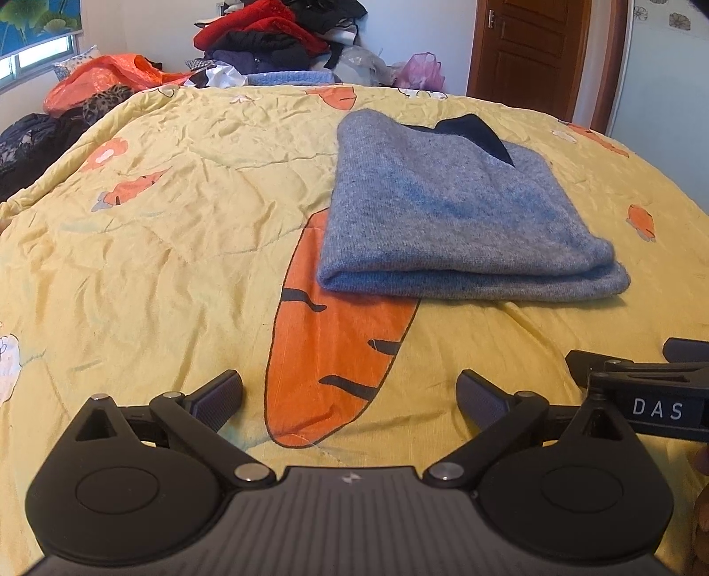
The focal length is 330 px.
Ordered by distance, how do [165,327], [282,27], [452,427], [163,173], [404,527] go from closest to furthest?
[404,527] → [452,427] → [165,327] → [163,173] → [282,27]

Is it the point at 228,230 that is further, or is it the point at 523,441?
the point at 228,230

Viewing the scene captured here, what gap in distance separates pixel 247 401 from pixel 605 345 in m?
0.210

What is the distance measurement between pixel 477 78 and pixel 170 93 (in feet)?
7.086

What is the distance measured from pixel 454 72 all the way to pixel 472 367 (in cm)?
246.5

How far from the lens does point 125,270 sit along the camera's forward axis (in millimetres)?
195

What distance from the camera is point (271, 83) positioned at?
2.496ft

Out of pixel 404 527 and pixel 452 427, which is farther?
pixel 452 427

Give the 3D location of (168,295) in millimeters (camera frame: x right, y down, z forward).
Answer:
(-111, 1, 182)

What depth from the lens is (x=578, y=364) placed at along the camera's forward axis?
5.71 inches

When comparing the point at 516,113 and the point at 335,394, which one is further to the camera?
the point at 516,113

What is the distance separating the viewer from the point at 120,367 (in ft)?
0.470

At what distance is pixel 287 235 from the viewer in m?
0.227

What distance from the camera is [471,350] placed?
163mm

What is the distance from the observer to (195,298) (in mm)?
182

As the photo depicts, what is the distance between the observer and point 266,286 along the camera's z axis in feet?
0.629

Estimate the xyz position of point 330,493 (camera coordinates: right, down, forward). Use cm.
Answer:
(-0.3, 3.7, 5.4)

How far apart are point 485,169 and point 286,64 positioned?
5.003 ft

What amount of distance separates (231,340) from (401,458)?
0.333 ft

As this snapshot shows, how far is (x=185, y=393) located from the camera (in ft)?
0.454

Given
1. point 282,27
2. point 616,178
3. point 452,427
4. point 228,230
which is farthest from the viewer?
point 282,27

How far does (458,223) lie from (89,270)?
271mm

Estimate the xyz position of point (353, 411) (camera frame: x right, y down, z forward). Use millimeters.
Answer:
(2, 51, 138)
